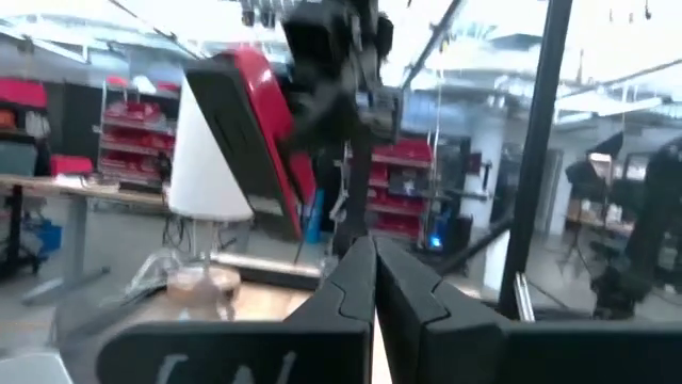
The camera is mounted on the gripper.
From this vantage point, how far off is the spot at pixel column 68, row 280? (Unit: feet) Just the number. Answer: 8.3
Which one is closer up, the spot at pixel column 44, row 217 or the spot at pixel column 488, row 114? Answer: spot at pixel column 44, row 217
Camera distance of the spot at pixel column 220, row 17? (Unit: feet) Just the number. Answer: 13.4
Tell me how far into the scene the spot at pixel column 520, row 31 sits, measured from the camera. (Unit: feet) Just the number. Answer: 12.7
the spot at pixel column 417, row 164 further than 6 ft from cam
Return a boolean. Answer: True
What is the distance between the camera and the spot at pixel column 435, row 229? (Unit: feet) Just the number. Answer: 13.1
